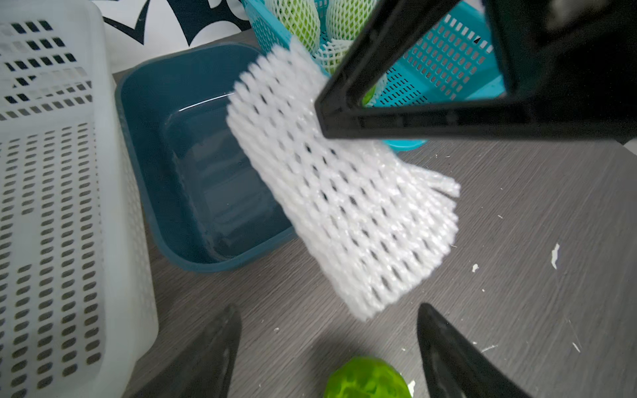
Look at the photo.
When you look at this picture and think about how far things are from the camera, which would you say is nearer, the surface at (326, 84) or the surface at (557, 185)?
surface at (326, 84)
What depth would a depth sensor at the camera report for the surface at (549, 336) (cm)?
23.1
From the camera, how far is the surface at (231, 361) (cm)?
8.8
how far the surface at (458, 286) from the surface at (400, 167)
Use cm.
21.3
